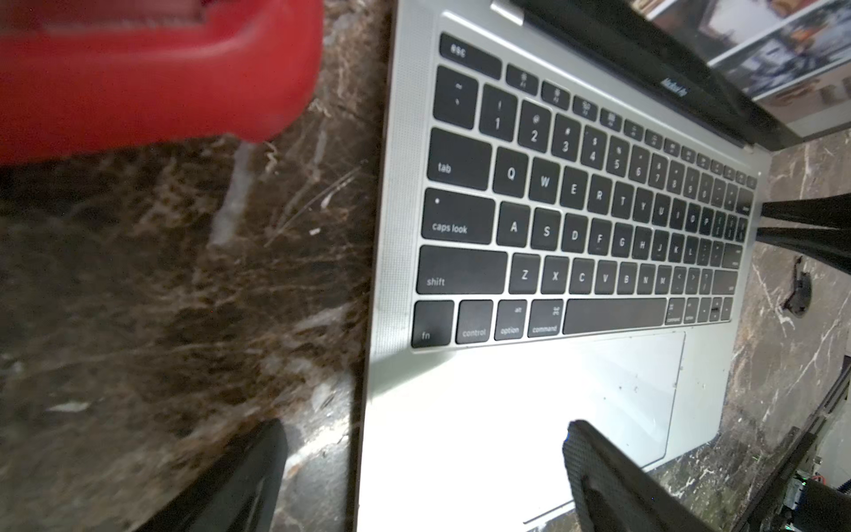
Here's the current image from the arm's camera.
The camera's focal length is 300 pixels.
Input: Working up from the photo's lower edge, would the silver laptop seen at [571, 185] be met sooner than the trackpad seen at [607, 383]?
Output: No.
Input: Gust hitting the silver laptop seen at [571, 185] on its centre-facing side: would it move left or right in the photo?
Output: Right.
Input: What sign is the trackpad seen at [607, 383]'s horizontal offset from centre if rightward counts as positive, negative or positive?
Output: Positive.
